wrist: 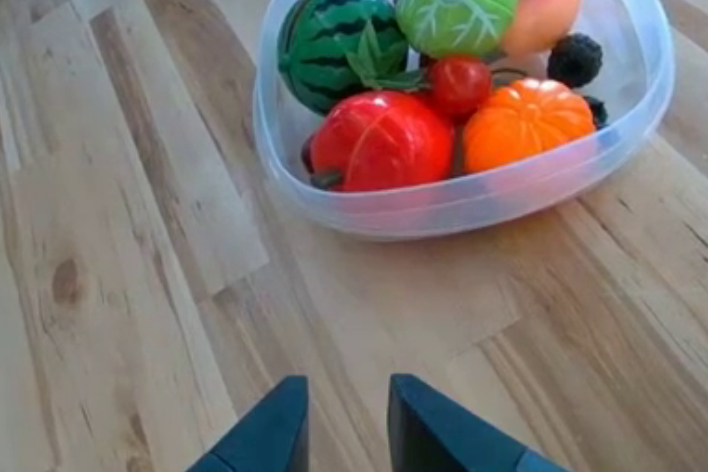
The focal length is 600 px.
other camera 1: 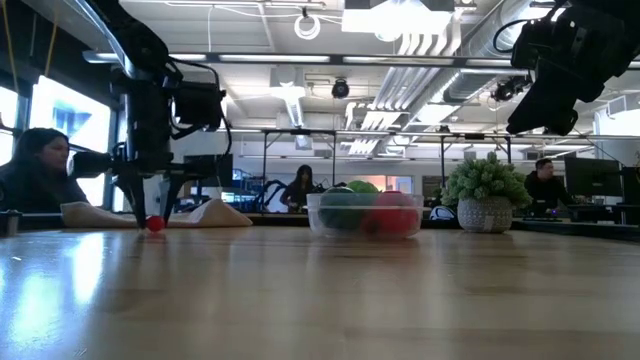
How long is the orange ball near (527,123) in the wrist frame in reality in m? Somewhere around 0.052m.
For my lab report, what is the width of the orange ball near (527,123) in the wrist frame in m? Around 0.032m, I'd say.
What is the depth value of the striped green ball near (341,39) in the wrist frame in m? The striped green ball near (341,39) in the wrist frame sits about 0.276m away.
